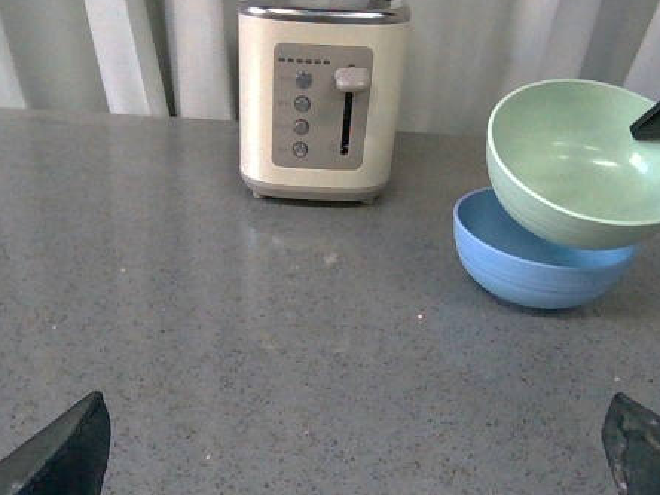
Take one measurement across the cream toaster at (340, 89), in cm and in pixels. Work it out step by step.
Real size ~ 14.4 cm
Opposite edges: (239, 85), (400, 92)
Size in pixels = sqrt((400 - 239)**2 + (92 - 85)**2) = 161 px
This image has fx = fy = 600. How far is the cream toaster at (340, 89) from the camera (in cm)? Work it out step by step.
Depth = focal length * real size / size in pixels = 600 * 14.4 / 161 = 53.7 cm
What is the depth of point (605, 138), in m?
0.45
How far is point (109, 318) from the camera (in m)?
0.42
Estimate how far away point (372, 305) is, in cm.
44.8
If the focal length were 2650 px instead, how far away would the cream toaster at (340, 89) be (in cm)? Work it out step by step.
Depth = focal length * real size / size in pixels = 2650 * 14.4 / 161 = 237.0 cm
